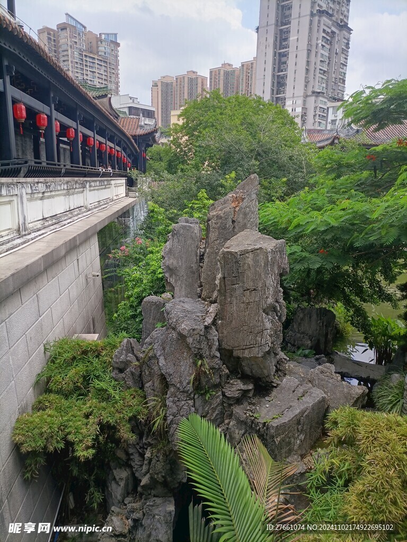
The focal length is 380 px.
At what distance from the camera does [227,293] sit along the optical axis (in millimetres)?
4559

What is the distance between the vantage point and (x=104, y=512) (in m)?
5.09

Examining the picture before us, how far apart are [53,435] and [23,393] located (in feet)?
1.93

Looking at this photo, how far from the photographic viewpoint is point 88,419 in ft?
14.7

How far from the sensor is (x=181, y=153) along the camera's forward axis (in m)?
19.4

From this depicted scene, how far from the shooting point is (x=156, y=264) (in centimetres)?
700

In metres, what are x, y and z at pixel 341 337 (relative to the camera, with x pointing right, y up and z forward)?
(3.52, -1.70, 9.80)

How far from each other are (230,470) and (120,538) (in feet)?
8.22

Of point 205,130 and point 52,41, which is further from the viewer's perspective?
point 52,41

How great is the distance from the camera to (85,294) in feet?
23.0

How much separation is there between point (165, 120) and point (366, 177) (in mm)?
68132

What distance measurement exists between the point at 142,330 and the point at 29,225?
2.20 m

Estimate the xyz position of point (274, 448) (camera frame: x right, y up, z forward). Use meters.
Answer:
(0.76, -1.90, 4.09)

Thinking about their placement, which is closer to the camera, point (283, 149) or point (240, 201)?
point (240, 201)

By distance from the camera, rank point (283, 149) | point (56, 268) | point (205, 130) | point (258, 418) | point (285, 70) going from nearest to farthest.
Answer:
1. point (258, 418)
2. point (56, 268)
3. point (283, 149)
4. point (205, 130)
5. point (285, 70)

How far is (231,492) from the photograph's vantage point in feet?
9.25

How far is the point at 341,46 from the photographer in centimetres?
5322

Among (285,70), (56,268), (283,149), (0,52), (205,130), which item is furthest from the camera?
(285,70)

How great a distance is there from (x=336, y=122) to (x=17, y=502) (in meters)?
46.3

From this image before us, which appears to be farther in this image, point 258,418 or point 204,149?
point 204,149

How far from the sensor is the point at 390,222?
487cm

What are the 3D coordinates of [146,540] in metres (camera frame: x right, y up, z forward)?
(-0.65, -3.06, 4.33)

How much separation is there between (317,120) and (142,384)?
5066cm
